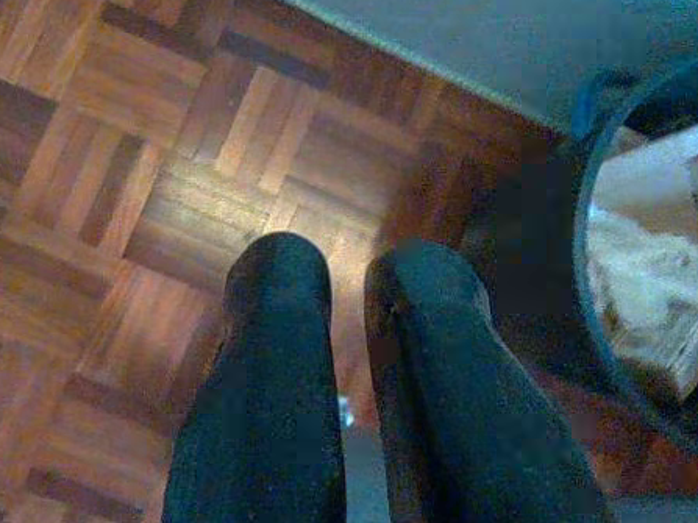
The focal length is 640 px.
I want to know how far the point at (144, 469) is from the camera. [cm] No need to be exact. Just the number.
62

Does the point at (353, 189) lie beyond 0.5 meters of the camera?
yes

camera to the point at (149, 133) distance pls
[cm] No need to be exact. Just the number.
64

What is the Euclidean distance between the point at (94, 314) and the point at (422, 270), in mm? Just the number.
608

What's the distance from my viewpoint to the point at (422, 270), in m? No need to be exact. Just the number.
0.09

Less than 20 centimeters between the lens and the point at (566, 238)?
no

